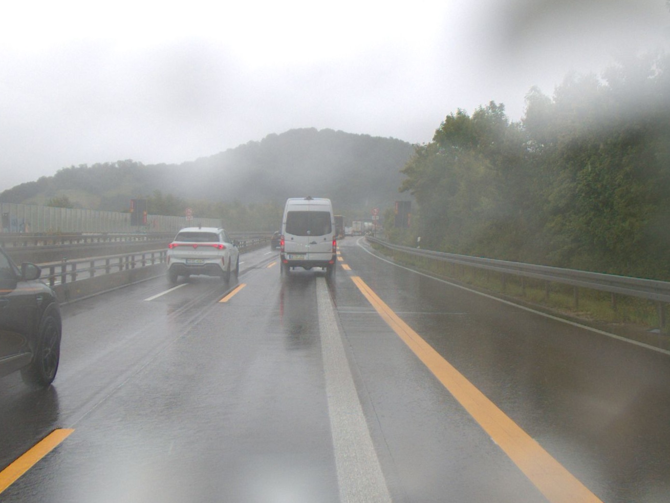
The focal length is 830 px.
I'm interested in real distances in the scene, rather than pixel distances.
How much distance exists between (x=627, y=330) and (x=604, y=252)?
11.1m

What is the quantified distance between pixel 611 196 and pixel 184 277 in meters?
12.8

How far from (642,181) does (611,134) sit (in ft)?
8.21

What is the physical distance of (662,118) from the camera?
886 inches

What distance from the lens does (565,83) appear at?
36588 mm

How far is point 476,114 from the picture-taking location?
59.0 metres

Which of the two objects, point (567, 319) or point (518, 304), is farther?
point (518, 304)

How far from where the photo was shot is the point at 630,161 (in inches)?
931

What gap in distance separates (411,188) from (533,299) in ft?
144

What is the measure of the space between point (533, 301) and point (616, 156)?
7.89 m

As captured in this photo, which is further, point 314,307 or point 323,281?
point 314,307

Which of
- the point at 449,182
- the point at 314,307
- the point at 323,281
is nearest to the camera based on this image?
the point at 323,281

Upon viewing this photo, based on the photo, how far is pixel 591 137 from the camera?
26163mm

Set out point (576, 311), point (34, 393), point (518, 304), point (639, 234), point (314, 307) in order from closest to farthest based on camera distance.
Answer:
point (34, 393)
point (576, 311)
point (518, 304)
point (639, 234)
point (314, 307)

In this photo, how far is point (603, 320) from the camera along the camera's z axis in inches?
600

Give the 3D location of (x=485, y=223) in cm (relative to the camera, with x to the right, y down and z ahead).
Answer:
(788, -142, 4344)

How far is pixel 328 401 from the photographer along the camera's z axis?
7718 millimetres

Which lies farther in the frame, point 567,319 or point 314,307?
point 314,307

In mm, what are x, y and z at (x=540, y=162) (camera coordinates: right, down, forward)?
(8191, -3378, 33068)

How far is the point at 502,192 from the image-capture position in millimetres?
39556

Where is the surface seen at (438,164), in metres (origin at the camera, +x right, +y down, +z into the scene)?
(7.45, -6.01, 59.67)

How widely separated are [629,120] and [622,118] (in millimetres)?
474

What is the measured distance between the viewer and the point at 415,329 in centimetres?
1349
